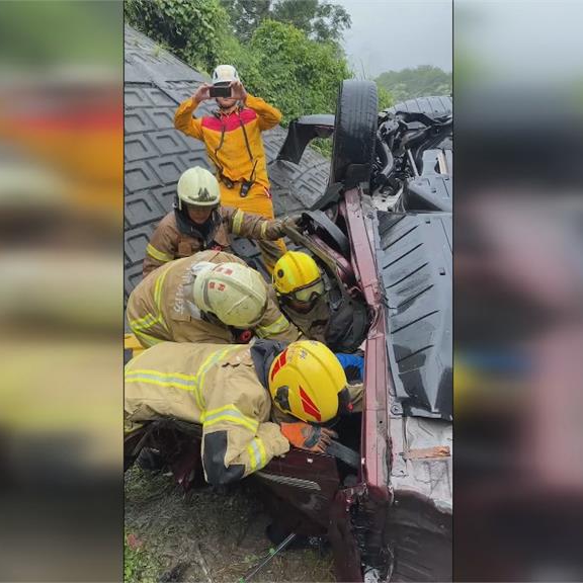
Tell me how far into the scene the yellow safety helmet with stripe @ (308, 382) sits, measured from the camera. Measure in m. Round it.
around 2.53m
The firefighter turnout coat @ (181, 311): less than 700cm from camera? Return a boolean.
true
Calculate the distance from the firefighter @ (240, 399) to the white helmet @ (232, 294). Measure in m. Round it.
around 0.60m
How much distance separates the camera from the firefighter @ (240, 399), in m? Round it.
around 2.56m
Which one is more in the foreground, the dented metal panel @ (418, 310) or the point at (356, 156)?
the dented metal panel @ (418, 310)
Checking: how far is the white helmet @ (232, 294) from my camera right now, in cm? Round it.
around 305cm
